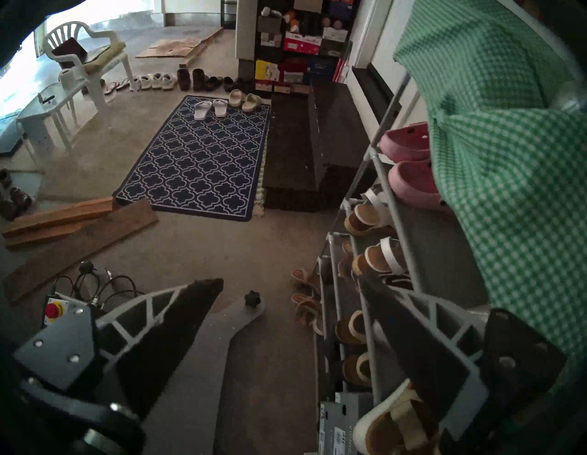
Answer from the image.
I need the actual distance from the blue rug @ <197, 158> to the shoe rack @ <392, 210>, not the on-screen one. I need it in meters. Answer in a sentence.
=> The real-world distance between the blue rug @ <197, 158> and the shoe rack @ <392, 210> is approximately 1.292 meters.
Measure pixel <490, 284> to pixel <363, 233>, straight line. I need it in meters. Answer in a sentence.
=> Going straight from pixel <490, 284> to pixel <363, 233> covers 0.398 meters.
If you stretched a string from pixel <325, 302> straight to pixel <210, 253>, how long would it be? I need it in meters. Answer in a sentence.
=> Measured point to point, pixel <325, 302> and pixel <210, 253> are 0.571 meters apart.
